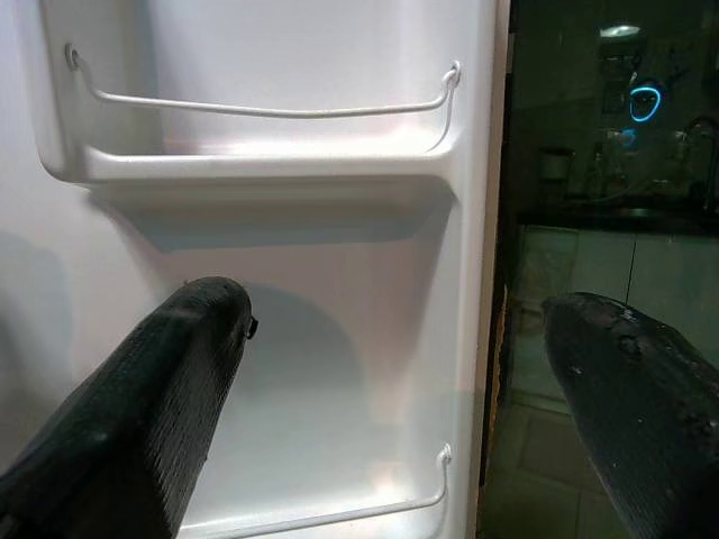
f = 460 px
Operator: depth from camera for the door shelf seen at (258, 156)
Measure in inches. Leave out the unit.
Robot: 7.5
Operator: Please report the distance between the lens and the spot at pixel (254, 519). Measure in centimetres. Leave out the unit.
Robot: 28.1
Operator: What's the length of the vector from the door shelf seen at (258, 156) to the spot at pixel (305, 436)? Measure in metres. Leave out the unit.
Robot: 0.176
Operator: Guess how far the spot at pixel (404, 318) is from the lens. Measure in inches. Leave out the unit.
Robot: 10.6
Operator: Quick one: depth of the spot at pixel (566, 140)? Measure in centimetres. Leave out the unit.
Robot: 85.0
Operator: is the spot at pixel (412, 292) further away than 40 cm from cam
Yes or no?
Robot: no
